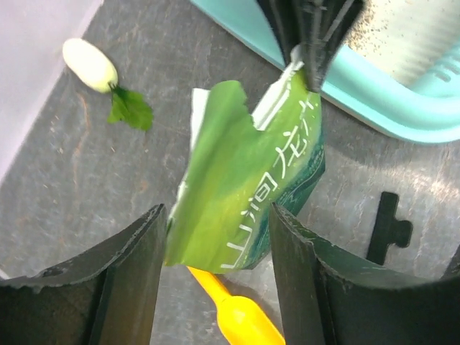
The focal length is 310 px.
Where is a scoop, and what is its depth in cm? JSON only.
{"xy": [246, 327], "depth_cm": 40.4}
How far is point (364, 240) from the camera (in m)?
0.43
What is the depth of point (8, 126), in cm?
56.3
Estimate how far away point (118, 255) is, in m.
0.09
